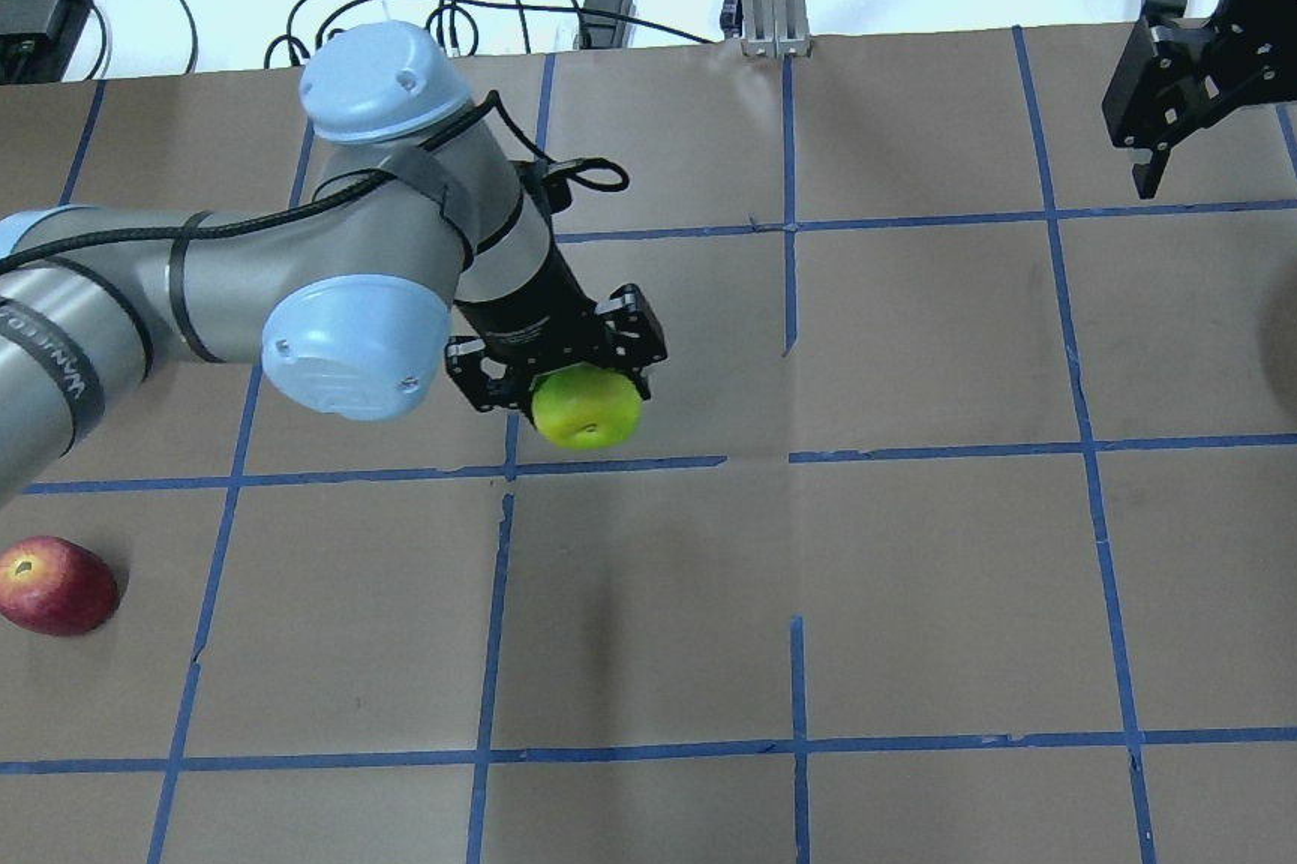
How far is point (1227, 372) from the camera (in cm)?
89.6
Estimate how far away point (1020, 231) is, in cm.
96.5
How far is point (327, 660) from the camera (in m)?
0.832
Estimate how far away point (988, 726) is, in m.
0.784
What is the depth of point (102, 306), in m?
0.473
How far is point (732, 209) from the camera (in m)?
0.989
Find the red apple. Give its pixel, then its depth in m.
(44, 584), 0.805 m
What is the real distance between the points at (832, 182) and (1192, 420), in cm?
39.4
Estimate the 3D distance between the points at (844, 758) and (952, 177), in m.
0.550
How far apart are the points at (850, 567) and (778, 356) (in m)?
0.206
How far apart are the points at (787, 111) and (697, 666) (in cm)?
56.0
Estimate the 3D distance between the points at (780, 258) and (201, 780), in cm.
64.1
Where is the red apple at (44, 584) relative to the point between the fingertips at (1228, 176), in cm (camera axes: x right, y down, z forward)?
-80.7, 24.6, 23.7
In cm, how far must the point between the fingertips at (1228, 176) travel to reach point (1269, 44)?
12.3
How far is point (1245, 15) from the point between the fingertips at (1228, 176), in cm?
13.0
